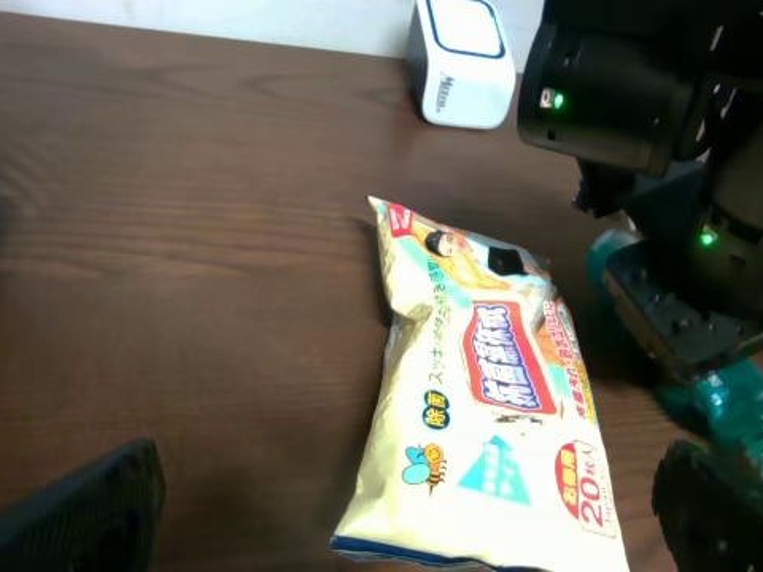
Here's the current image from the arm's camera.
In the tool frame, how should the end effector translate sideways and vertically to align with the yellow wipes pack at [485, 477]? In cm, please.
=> Shift 3.1 cm to the right and 7.8 cm down.
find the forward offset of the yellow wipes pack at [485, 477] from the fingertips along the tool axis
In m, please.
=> The yellow wipes pack at [485, 477]: 0.072 m.
